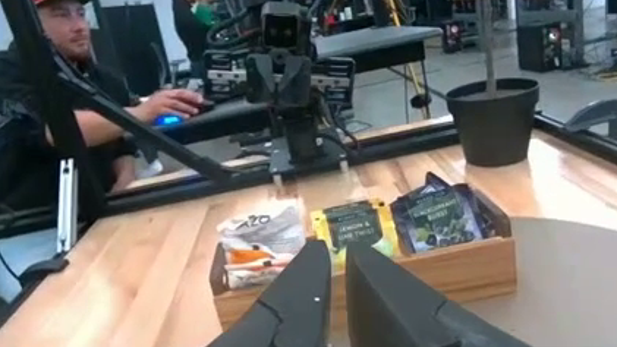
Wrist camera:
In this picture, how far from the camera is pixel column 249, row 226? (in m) 0.398
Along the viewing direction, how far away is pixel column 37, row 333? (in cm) 47.2
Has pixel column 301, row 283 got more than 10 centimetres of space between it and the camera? Nope.
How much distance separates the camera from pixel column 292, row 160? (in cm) 76.3
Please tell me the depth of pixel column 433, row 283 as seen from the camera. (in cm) 38.3
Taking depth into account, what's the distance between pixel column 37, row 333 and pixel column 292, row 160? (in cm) 42.6
